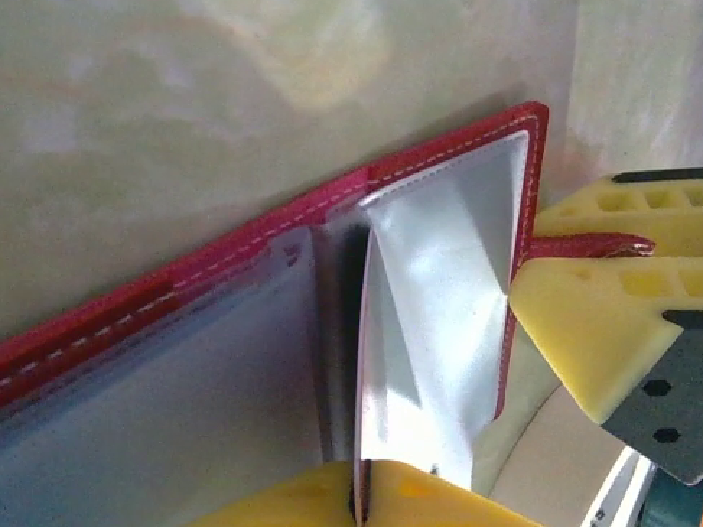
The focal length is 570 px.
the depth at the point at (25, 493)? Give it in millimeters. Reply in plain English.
68mm or so.
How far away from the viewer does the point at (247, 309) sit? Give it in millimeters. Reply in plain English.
It's about 88mm away.
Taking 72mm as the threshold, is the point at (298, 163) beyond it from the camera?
Yes
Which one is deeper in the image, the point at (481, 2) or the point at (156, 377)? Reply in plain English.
The point at (481, 2) sits farther back.
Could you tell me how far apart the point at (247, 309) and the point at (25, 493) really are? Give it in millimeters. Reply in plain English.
Somewhere around 37mm.
